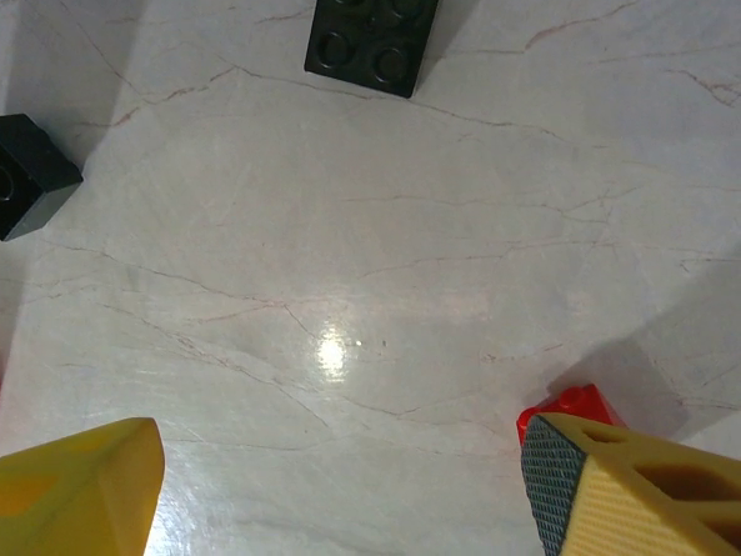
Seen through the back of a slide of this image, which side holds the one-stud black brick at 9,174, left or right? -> right
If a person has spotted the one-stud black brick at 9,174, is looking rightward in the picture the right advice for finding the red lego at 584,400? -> yes
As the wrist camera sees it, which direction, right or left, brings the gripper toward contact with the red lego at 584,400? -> right
